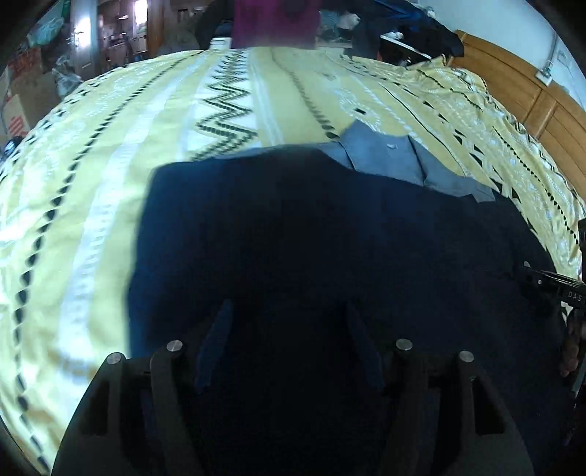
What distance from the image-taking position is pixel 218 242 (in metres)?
0.140

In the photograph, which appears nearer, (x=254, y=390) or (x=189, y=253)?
(x=254, y=390)

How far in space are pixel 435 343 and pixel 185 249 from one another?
17.8cm

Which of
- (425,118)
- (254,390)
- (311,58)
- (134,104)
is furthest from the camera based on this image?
(311,58)

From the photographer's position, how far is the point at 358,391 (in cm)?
9.9

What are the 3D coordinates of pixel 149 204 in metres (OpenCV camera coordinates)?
(-0.112, -0.032, 0.149)

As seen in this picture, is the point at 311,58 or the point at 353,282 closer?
the point at 353,282

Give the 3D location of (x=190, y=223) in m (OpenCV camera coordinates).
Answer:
(-0.070, -0.015, 0.144)

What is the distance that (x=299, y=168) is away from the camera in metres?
0.188

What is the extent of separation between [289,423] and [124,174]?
0.794ft

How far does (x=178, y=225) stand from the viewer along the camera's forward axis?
0.142 metres

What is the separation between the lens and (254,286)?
127 millimetres

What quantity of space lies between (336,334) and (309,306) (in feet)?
0.073

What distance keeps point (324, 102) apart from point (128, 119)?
0.317 m

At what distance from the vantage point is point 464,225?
7.23 inches

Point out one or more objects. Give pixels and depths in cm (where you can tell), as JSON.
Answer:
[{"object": "magenta garment", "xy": [275, 18]}, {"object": "yellow patterned bedspread", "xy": [109, 146]}, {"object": "dark navy garment", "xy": [293, 227], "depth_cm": 15.3}]

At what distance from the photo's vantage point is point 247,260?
0.136m

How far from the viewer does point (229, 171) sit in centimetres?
17.6
